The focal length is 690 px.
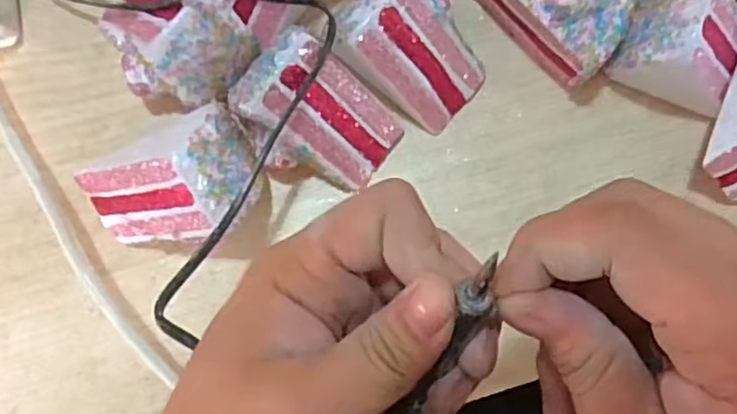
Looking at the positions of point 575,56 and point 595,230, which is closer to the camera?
point 595,230

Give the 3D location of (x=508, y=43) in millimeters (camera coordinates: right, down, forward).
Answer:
(86, -100, 414)

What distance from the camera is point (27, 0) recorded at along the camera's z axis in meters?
0.421

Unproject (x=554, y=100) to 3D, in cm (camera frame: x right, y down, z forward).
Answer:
(11.4, -6.5, 41.6)

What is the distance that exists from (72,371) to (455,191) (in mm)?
240

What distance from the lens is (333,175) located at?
390mm

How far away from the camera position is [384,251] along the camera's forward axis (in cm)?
20.5

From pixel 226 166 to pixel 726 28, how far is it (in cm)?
28.0

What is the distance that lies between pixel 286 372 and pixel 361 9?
22.3cm

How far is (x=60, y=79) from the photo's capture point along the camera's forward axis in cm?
41.7

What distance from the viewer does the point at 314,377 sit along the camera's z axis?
0.630 ft

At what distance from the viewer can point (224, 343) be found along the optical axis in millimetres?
203

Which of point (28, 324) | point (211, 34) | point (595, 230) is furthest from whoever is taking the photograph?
point (28, 324)

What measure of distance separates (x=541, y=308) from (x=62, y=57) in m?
0.344

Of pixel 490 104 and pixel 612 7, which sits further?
pixel 490 104

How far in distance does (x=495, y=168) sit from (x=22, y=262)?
27.7 centimetres

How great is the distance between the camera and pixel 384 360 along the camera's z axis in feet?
0.647

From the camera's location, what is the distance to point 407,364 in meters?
0.198

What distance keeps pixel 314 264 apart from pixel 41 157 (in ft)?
0.873

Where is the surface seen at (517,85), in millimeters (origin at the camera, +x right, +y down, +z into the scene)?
(91, -75, 416)

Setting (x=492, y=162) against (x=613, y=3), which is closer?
(x=613, y=3)

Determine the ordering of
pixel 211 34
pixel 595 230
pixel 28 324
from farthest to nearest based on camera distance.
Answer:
pixel 28 324 > pixel 211 34 > pixel 595 230

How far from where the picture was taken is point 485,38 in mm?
413
